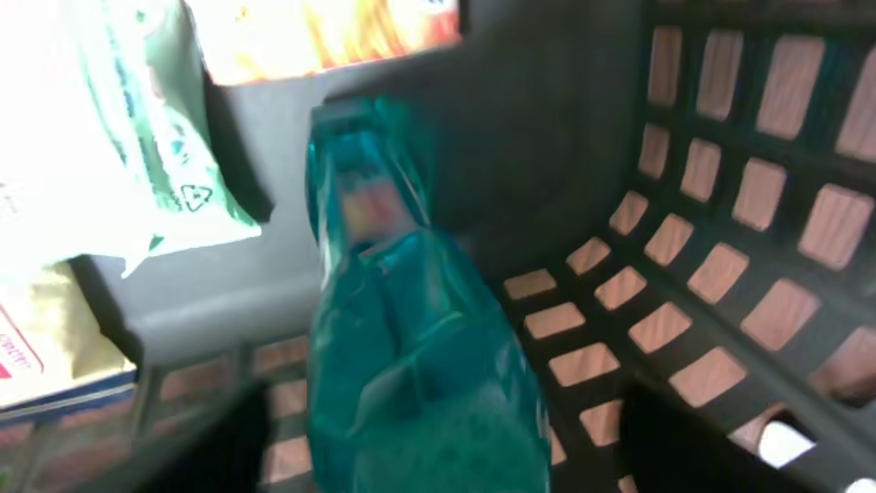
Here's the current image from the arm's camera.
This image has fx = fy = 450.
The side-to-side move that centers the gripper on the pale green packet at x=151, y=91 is 8 centimeters left.
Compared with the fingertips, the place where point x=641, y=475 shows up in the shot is lower.
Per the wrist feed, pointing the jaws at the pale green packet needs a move up.
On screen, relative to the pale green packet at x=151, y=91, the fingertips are lower.
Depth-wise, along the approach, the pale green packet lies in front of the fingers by 6 centimeters.
